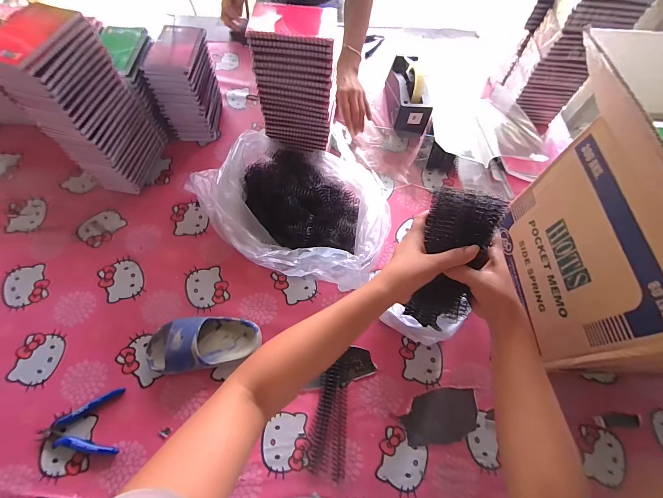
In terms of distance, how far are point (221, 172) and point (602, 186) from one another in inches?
23.06

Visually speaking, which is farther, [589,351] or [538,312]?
[538,312]

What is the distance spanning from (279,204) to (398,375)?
0.364m

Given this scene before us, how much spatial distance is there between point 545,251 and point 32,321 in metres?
0.860

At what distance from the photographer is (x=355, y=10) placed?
70.9cm

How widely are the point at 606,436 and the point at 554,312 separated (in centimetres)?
23.5

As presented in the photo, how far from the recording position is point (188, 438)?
26.7 centimetres

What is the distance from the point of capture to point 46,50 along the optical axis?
41.9cm

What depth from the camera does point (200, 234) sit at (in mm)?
619

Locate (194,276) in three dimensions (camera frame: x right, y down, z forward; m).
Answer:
(-0.257, 0.052, 0.580)

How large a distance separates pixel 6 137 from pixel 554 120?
1331mm

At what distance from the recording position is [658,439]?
1.661ft

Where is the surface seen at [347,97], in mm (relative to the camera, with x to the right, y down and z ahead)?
(37, -342, 699)

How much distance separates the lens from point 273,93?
0.547 m

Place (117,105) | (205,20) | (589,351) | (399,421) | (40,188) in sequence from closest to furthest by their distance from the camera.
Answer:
(589,351) → (399,421) → (117,105) → (40,188) → (205,20)

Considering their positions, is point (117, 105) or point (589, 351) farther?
point (117, 105)

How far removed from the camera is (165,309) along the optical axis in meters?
0.548

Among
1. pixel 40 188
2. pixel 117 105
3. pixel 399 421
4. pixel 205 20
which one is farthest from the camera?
pixel 205 20

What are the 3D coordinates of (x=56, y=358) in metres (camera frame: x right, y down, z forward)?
(-0.453, 0.180, 0.509)

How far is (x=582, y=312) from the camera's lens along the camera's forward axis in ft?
1.398

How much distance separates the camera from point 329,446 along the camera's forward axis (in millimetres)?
465

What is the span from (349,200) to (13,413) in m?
0.656
